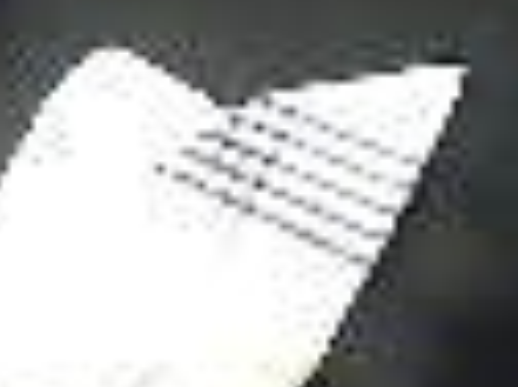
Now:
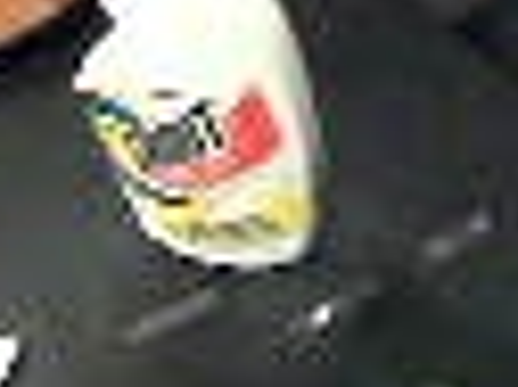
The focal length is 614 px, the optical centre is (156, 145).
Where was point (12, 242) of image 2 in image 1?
out of view
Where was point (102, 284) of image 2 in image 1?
out of view
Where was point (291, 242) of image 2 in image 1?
out of view
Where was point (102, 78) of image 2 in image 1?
out of view
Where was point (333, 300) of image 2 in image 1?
out of view
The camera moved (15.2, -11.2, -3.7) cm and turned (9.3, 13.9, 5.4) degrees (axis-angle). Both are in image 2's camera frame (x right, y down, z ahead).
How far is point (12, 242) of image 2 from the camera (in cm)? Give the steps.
Same point in image 1: out of view, so can't triangulate
Depth by eye ≈ 39.1 cm
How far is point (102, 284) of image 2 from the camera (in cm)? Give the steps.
Same point in image 1: out of view, so can't triangulate
Depth by eye ≈ 35.2 cm
